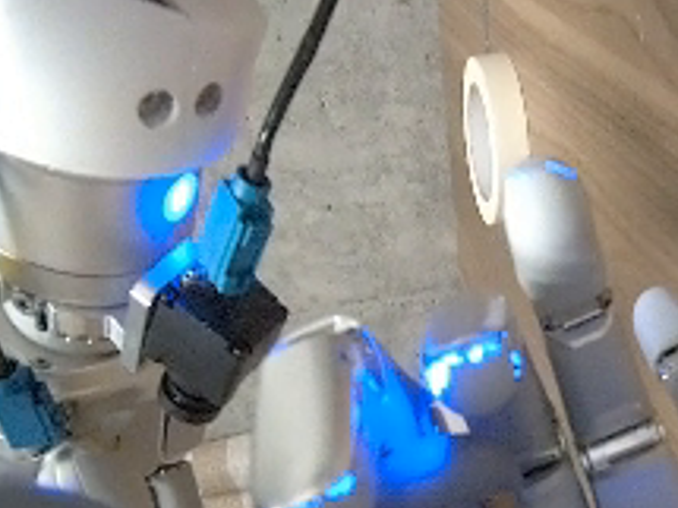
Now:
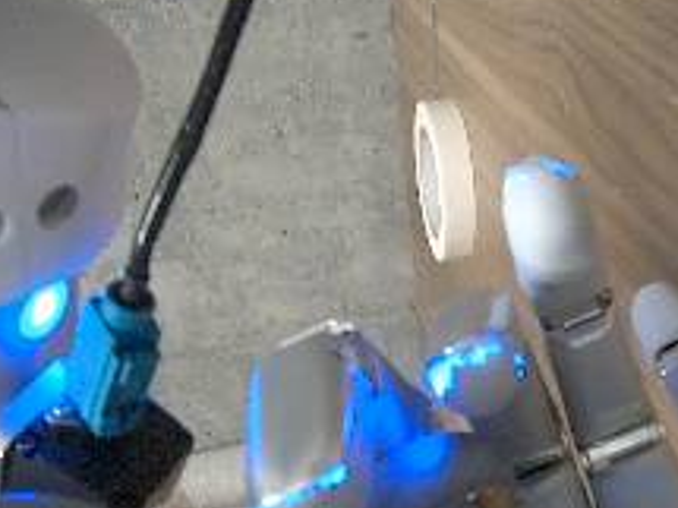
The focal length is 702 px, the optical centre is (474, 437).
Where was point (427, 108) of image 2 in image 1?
[477, 63]
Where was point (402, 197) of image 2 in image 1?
[444, 169]
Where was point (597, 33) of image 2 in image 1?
out of view
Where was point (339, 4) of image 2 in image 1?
out of view
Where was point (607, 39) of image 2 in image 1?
out of view
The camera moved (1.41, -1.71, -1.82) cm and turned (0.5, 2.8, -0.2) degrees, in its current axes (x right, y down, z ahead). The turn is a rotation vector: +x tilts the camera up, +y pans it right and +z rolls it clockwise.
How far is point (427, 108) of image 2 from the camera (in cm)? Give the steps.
Same point in image 1: (477, 63)
Lens distortion: small, but non-square pixels can throw off triangulation
Depth: about 53.4 cm
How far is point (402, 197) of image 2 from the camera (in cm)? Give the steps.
Same point in image 1: (444, 169)
Lens distortion: small, but non-square pixels can throw off triangulation
Depth: about 85.9 cm
